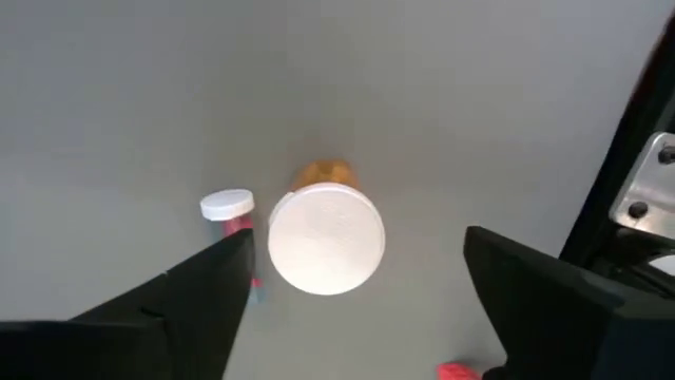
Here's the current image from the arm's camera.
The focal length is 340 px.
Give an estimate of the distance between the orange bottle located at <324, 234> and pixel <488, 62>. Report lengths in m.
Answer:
0.121 m or so.
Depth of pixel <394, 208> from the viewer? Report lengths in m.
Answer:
It's roughly 0.192 m from the lens.
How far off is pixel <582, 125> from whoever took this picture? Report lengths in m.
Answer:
It's roughly 0.179 m from the lens.
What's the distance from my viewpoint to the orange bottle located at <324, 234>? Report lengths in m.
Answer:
Depth: 0.131 m.
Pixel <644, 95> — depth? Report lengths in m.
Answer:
About 0.175 m.
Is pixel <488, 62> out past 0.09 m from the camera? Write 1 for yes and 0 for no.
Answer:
1
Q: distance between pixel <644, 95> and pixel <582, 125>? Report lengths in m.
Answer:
Somewhere around 0.033 m.
